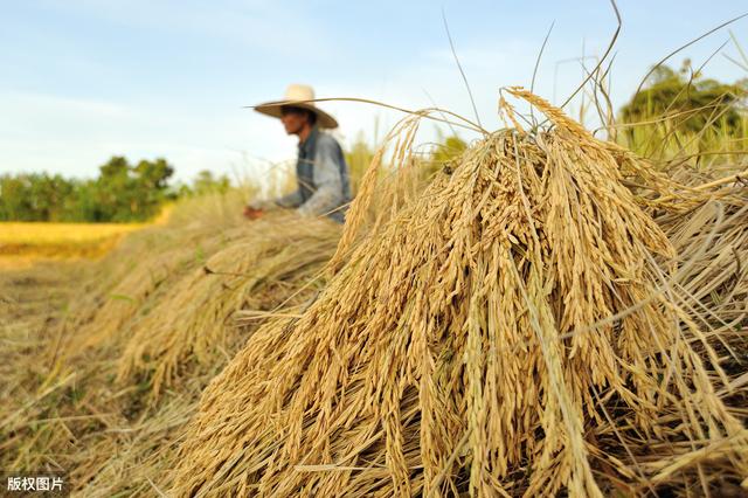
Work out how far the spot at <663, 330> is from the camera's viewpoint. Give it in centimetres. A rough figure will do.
161
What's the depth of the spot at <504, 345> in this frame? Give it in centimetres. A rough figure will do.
158
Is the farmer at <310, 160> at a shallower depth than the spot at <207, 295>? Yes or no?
No
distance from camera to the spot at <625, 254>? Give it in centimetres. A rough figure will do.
165
